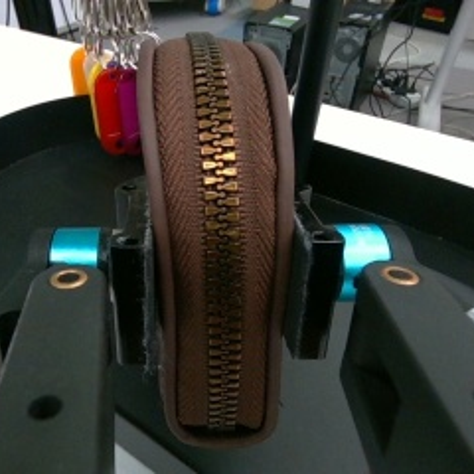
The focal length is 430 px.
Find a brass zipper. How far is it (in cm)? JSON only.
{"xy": [218, 143], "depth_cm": 8.4}
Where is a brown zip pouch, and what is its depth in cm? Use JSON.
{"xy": [212, 85], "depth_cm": 8.7}
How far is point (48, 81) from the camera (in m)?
0.343
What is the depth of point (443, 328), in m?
0.061
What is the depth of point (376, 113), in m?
1.511
